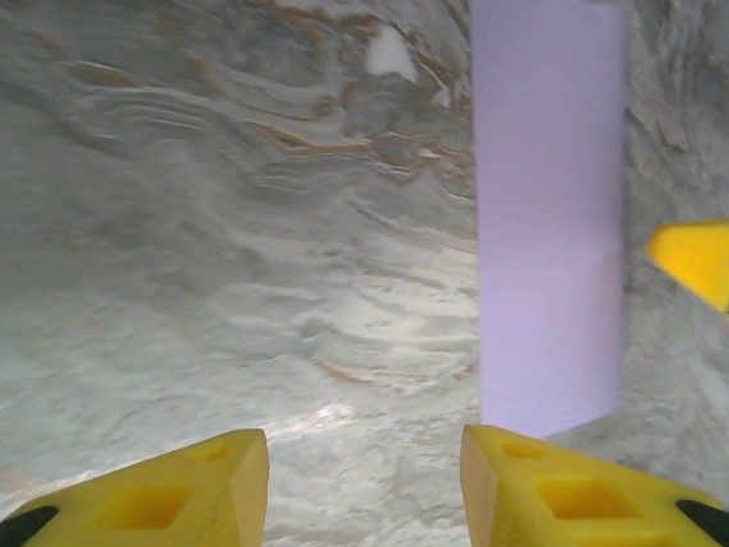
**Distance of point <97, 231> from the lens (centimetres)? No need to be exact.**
Approx. 13 centimetres

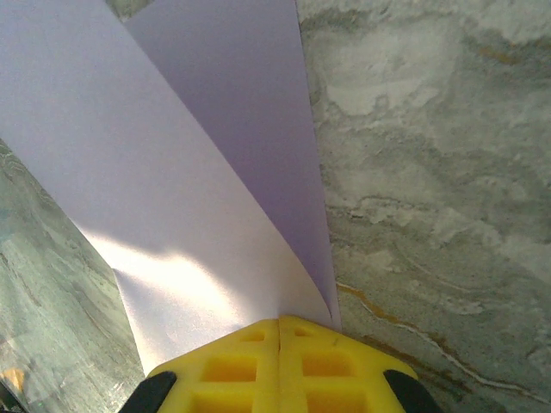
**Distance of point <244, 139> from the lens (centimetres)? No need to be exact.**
Approx. 8 centimetres

